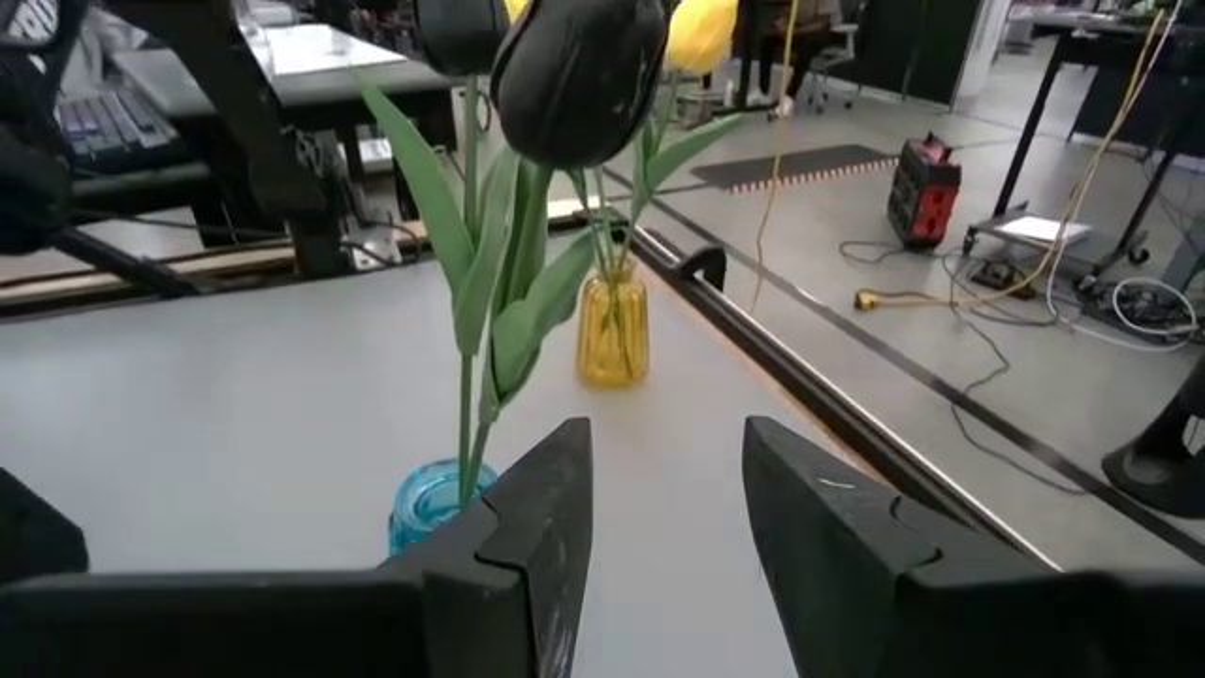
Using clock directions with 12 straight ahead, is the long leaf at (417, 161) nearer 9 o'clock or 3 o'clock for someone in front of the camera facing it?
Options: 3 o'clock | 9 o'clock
3 o'clock

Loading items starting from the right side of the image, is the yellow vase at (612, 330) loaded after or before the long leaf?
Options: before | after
before

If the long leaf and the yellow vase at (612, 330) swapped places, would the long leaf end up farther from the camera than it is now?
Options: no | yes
yes

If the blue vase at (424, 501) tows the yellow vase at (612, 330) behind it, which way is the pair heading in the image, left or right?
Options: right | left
left

